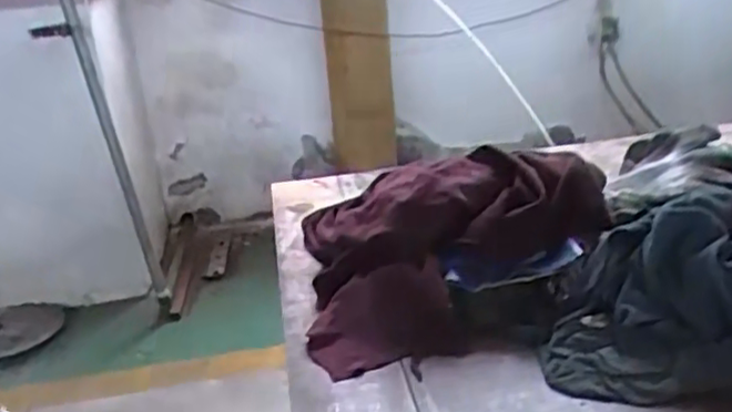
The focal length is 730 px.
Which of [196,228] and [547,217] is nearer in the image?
[547,217]

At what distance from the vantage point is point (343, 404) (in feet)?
2.021

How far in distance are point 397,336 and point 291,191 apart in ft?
1.302

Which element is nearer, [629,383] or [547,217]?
[629,383]

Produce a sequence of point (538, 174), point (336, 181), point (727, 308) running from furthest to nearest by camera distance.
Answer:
point (336, 181) > point (538, 174) > point (727, 308)

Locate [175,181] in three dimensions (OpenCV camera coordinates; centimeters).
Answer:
(-60.8, -8.0, 232.4)

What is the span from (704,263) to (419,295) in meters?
0.252

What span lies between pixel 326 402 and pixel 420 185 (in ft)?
0.844

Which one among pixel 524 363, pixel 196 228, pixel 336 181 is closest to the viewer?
pixel 524 363

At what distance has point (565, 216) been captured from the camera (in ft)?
2.348

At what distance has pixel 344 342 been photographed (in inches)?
27.54

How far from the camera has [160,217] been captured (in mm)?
1873

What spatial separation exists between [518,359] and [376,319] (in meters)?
0.139

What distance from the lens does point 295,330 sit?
0.721 m

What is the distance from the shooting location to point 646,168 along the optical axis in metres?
0.831

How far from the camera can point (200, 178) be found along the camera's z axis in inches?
93.11

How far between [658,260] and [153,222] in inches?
56.79

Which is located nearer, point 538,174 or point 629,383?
point 629,383

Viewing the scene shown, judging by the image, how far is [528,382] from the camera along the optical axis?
631 millimetres

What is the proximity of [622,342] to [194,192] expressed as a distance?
195.3 cm

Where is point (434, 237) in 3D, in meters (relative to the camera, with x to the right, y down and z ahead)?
(0.066, 0.030, 0.701)

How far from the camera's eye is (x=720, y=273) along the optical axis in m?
0.588

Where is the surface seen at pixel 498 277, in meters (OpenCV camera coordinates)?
(0.128, 0.069, 0.700)
